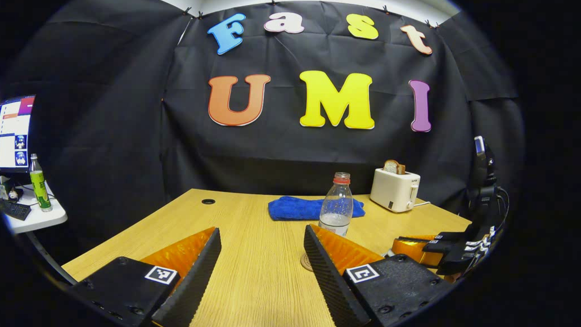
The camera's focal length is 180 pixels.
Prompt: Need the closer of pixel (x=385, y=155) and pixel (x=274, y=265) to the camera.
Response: pixel (x=274, y=265)

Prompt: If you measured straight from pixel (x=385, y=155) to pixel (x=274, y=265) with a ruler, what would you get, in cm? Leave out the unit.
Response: 68.5

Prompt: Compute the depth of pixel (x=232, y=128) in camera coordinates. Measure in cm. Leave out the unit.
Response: 70.1

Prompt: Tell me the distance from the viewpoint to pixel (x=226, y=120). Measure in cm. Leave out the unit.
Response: 69.8

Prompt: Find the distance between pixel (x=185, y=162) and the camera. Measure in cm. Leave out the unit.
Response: 71.4

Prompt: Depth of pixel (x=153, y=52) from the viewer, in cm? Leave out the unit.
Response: 48.6

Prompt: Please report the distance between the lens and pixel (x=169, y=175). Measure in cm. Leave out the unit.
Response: 68.7

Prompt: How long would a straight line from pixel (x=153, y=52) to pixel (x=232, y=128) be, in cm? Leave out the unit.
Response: 61.1

